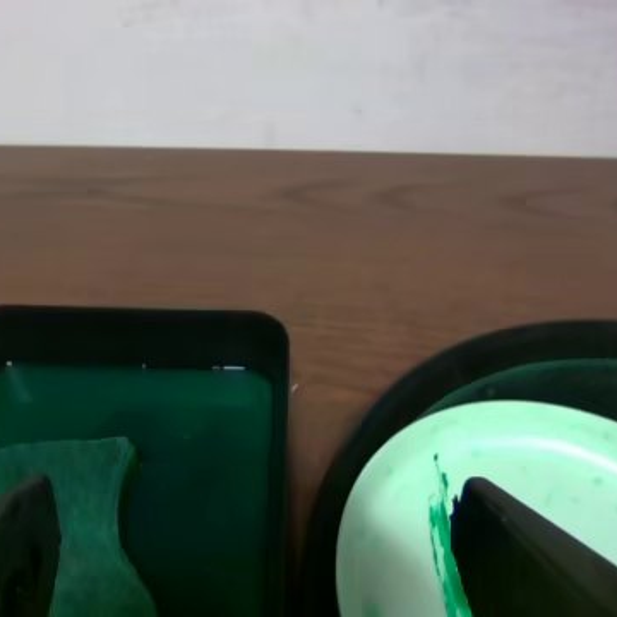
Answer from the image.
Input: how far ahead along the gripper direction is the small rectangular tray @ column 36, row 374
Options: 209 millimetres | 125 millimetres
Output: 209 millimetres
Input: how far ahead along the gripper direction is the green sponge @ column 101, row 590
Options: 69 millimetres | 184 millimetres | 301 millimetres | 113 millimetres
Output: 69 millimetres
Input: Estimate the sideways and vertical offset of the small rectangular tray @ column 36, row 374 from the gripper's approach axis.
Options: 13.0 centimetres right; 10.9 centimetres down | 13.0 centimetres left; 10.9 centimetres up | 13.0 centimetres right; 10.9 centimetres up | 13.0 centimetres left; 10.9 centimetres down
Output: 13.0 centimetres left; 10.9 centimetres down
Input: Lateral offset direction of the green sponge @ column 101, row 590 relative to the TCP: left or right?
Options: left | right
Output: left
